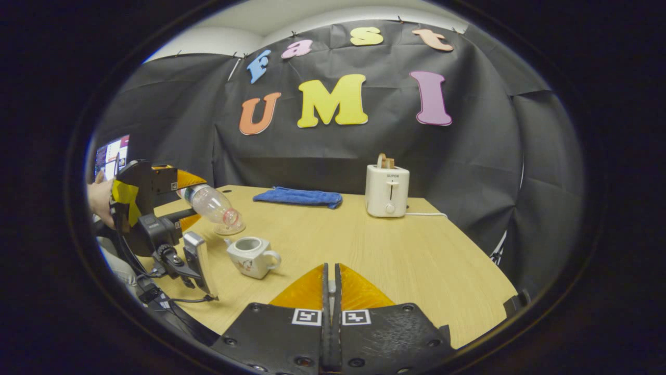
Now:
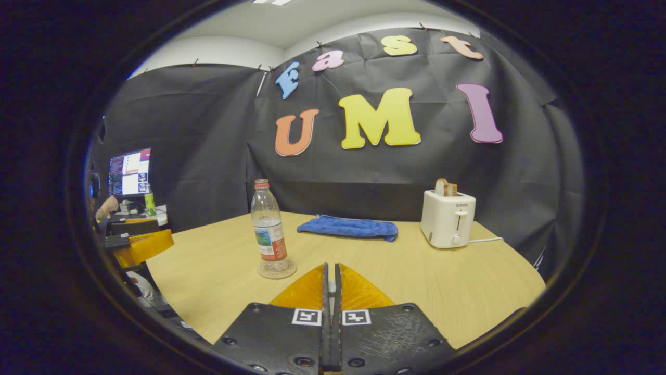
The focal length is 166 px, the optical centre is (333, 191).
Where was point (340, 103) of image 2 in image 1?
[300, 87]
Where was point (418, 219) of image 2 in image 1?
[363, 191]
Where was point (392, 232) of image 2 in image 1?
[333, 200]
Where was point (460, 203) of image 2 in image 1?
[391, 174]
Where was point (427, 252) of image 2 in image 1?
[364, 219]
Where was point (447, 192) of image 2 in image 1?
[384, 166]
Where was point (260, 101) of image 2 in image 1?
[230, 86]
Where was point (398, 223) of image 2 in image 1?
[346, 195]
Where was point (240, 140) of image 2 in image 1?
[209, 122]
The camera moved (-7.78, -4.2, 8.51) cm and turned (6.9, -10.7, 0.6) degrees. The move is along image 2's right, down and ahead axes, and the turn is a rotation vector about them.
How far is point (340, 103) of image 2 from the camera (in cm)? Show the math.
Match in image 1: (300, 87)
Lens distortion: too large to triangulate
Estimated depth ≈ 73.8 cm
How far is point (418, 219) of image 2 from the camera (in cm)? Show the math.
Match in image 1: (363, 191)
Lens distortion: too large to triangulate
Estimated depth ≈ 62.7 cm
